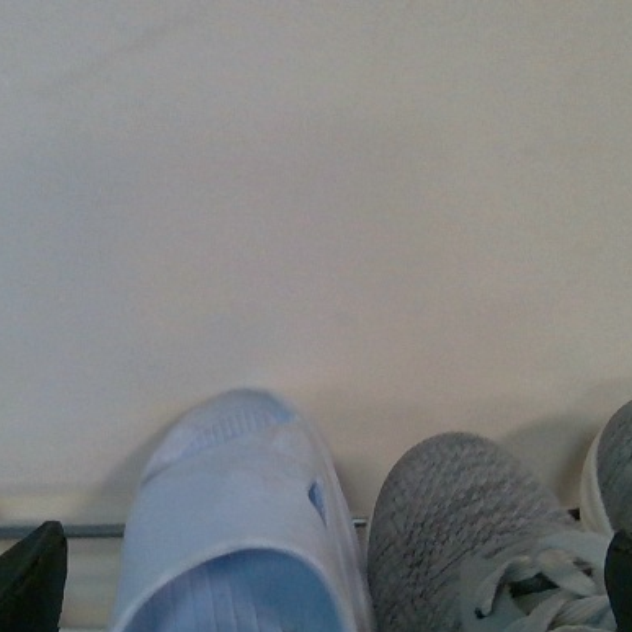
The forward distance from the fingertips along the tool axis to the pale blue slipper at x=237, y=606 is 4.0 in.
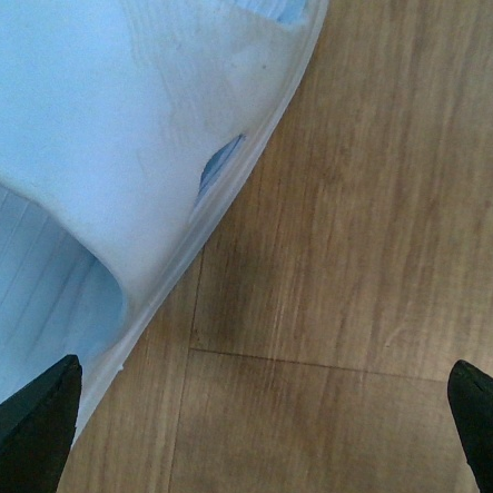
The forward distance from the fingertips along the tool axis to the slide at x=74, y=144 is 1.1 in.
